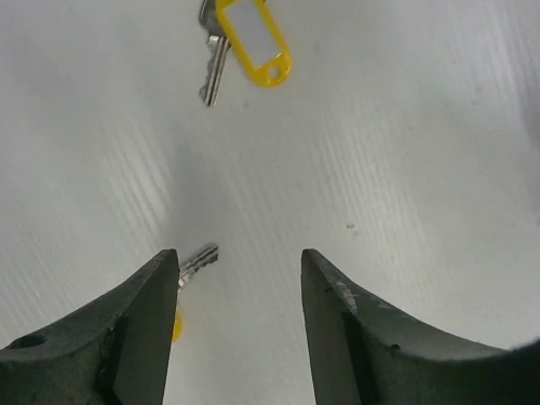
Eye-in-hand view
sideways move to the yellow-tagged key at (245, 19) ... Right 0.4 cm.
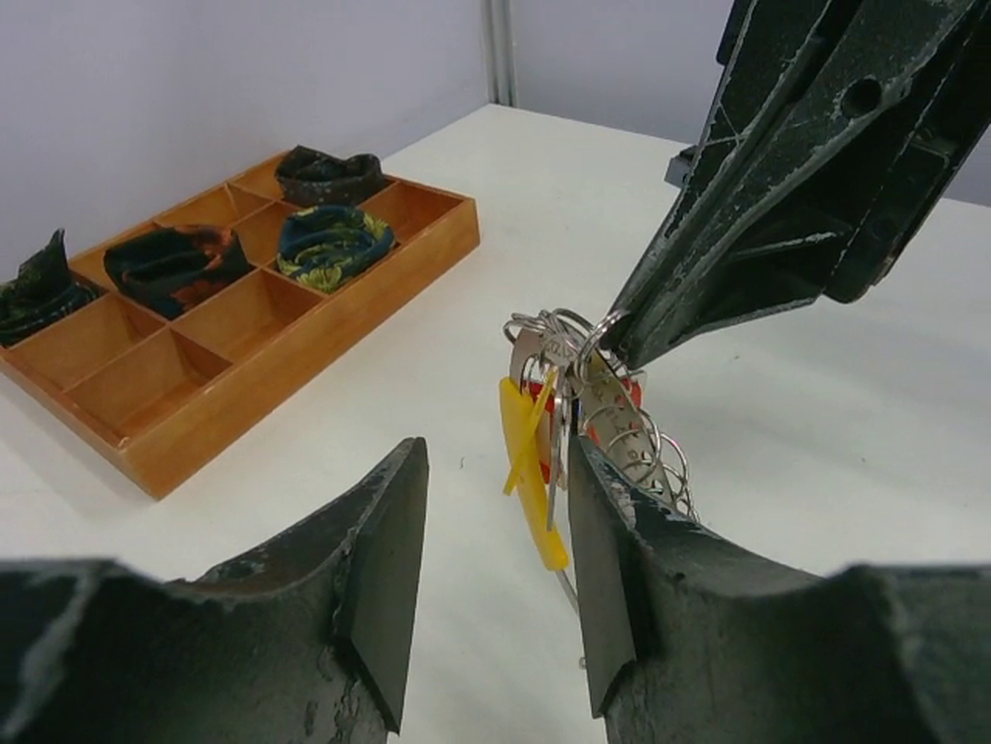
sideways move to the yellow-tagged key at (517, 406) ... Right 0.7 cm.
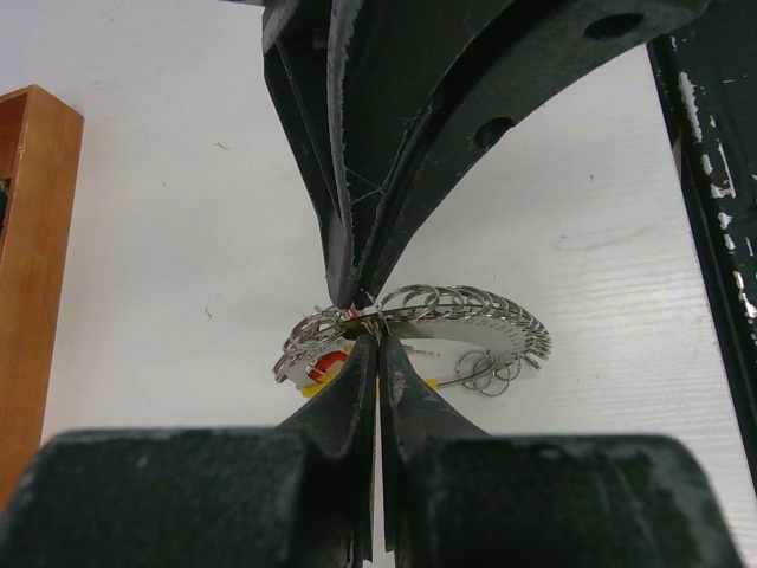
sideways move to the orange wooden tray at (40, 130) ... Left 28.3 cm.
